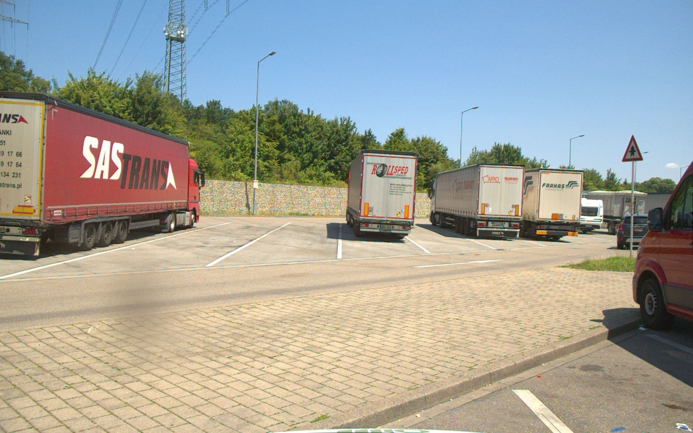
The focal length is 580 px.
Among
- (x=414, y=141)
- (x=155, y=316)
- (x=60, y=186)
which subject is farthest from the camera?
(x=414, y=141)

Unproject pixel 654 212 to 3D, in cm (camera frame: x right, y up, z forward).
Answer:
(396, 1, 764)

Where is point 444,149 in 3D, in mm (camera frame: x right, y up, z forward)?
(11715, 7676, 73722)

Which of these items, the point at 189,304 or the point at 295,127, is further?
the point at 295,127

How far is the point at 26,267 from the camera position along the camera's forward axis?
13.8 metres

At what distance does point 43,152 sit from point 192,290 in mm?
6654

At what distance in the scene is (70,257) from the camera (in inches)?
625

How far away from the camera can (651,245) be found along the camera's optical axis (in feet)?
27.5

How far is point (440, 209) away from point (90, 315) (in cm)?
3678

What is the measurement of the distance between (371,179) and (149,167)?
9625mm

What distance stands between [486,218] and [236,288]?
2329 centimetres

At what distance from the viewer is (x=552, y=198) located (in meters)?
33.1

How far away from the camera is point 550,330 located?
7.30 meters

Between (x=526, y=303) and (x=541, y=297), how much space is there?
62 cm

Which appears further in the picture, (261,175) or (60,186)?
(261,175)

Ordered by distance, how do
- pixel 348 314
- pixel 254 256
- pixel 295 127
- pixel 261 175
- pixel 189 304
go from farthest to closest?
pixel 295 127 → pixel 261 175 → pixel 254 256 → pixel 189 304 → pixel 348 314

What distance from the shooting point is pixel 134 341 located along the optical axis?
19.8ft

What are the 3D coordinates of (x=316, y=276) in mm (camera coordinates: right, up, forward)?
(-830, -1391, 13447)

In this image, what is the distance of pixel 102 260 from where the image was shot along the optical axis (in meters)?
15.5

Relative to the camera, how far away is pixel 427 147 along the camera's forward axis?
236 ft

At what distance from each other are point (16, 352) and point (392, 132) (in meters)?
66.6

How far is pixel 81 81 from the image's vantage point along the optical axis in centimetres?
4487

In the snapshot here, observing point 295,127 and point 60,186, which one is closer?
point 60,186
